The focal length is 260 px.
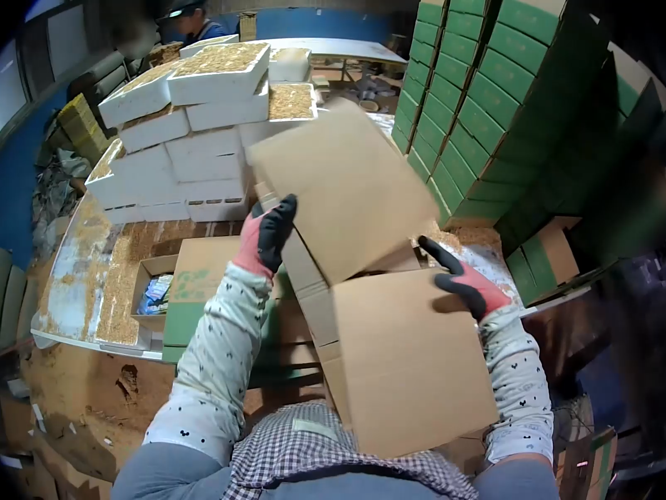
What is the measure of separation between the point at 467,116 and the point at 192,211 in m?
0.875

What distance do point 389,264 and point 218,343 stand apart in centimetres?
25.2

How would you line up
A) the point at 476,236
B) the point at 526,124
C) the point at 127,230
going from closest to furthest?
1. the point at 526,124
2. the point at 127,230
3. the point at 476,236

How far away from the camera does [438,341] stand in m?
0.290

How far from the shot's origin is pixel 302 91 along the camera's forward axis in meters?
0.617

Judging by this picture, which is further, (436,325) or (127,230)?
(127,230)

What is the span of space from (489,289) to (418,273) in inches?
4.17

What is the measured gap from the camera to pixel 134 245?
2.095 feet

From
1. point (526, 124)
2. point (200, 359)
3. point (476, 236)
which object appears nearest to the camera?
point (200, 359)

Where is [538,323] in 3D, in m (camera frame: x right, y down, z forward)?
(1.725, 0.607, 1.575)

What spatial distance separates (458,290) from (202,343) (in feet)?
1.116

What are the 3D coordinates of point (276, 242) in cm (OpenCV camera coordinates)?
(-7.7, -1.0, 34.8)

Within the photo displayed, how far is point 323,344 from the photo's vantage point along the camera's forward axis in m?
0.355

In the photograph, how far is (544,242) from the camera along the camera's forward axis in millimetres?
611

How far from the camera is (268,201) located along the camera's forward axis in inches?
14.64

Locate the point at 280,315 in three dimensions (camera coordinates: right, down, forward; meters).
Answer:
(-0.104, 0.127, 0.485)

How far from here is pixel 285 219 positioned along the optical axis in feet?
1.161

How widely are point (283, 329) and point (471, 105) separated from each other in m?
0.772

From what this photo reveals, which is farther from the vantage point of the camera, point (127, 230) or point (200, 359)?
point (127, 230)

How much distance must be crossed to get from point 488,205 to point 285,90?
73.0 centimetres

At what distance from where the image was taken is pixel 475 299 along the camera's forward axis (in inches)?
12.14

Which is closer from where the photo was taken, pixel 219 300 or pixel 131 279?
pixel 219 300

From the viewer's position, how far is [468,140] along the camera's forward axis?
64.8 centimetres
